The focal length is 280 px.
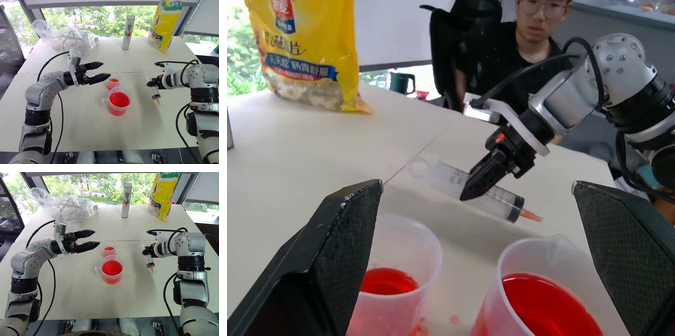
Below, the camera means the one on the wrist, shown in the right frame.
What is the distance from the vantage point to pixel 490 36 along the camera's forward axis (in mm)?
966

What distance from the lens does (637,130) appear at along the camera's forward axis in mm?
283

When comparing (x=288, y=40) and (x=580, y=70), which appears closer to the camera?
(x=580, y=70)

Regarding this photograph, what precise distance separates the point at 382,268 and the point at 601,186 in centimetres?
19.6

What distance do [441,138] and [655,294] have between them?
1.720 feet

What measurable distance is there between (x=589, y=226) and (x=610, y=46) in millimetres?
245

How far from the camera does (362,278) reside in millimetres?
79

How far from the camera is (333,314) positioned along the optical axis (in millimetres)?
63

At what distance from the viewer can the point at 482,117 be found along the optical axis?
1.014ft

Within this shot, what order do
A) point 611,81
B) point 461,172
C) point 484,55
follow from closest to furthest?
point 611,81
point 461,172
point 484,55

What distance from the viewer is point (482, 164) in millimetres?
321

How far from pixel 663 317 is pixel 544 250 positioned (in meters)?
0.161

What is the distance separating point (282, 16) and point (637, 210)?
0.571 m

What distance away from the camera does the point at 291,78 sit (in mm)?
510

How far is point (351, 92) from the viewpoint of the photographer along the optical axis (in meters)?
0.556

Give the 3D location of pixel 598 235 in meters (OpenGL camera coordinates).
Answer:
(0.045, -0.020, -0.083)

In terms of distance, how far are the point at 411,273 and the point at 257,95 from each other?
0.529 metres

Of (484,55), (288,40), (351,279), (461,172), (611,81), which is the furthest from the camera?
(484,55)

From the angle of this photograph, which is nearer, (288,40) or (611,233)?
(611,233)

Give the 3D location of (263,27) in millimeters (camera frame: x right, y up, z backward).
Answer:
(-330, 253, -483)

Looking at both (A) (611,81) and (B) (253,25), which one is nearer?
(A) (611,81)

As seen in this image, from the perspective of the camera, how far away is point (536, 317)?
0.702 feet

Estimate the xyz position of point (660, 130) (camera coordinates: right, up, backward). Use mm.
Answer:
(211, 39, -271)
